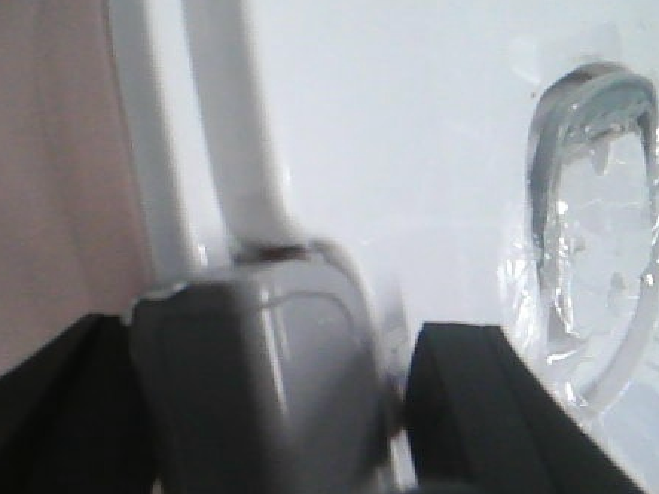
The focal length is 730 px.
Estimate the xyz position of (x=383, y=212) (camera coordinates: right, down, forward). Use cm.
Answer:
(0.9, -0.6, 12.5)

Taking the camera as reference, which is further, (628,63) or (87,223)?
(628,63)

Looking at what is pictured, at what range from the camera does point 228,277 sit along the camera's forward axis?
9.2 centimetres

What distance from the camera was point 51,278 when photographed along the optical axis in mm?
123

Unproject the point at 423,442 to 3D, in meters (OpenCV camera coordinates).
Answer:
(0.013, 0.027, 0.105)

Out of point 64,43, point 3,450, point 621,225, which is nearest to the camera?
point 3,450

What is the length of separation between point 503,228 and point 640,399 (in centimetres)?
11.6

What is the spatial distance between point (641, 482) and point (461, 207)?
0.531 feet

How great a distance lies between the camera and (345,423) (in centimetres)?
10.5

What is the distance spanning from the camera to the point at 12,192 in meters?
0.124

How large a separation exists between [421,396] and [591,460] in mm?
27

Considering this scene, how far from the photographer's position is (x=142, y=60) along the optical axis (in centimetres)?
9.6

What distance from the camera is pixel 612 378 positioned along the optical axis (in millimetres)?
225

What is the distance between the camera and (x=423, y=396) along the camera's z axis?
0.110m

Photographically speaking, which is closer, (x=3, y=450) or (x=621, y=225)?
(x=3, y=450)

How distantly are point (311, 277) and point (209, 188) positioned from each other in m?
0.019

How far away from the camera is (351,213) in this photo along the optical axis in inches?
4.60
